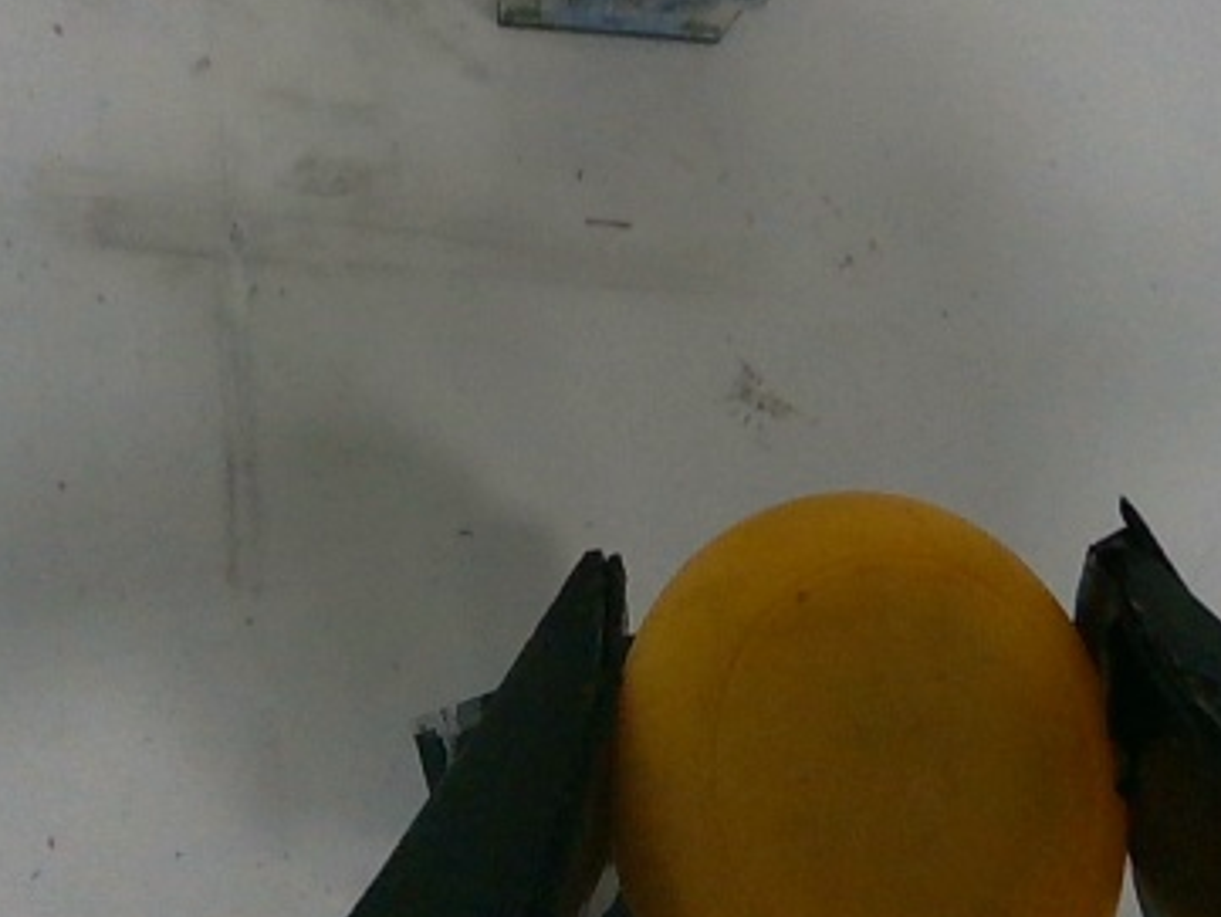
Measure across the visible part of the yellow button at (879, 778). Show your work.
Physical size ≈ 3.1 cm
Opposite edges: (617, 778), (1114, 778)
Apparent size = 1114 - 617 = 497 px
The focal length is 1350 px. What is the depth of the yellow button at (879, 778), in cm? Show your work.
Distance from the camera = focal length * physical size / apparent size = 1350 * 3.1 / 497 = 8.4 cm
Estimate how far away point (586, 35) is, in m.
0.19
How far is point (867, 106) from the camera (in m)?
0.20
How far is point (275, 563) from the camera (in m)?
0.16
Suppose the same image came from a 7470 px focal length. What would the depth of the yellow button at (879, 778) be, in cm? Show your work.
Distance from the camera = focal length * physical size / apparent size = 7470 * 3.1 / 497 = 46.6 cm
